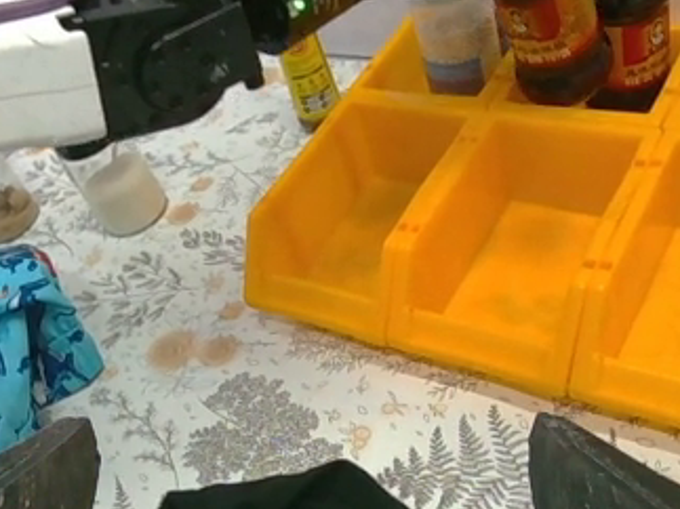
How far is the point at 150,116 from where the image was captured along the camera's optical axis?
0.382 metres

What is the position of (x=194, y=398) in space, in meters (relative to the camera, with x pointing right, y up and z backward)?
(-0.104, -0.104, -0.584)

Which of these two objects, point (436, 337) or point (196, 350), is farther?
point (196, 350)

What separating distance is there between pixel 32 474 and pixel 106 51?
279 millimetres

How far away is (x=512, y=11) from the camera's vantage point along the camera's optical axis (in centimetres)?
53.0

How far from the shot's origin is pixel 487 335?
49.7 centimetres

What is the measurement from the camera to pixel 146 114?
38.1 centimetres

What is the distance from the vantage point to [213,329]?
0.628 metres

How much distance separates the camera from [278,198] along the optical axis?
59.5cm

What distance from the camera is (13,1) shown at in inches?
13.98

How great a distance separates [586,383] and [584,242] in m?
0.147

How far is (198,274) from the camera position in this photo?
0.679 metres

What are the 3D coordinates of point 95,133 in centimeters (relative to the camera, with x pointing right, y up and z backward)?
(-11.0, 5.4, -37.5)

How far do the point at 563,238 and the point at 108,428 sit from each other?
13.87 inches

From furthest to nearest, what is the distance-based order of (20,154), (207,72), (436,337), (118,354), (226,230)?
(20,154) → (226,230) → (118,354) → (436,337) → (207,72)

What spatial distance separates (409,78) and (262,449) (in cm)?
34.2

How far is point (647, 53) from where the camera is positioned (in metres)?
0.601

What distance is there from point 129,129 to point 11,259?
29.9 centimetres

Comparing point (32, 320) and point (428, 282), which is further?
point (32, 320)

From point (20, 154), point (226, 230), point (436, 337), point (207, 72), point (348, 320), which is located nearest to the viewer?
point (207, 72)

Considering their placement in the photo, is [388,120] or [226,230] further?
[226,230]

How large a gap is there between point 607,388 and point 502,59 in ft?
0.902

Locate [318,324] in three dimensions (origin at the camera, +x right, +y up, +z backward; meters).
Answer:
(-0.015, -0.049, -0.569)
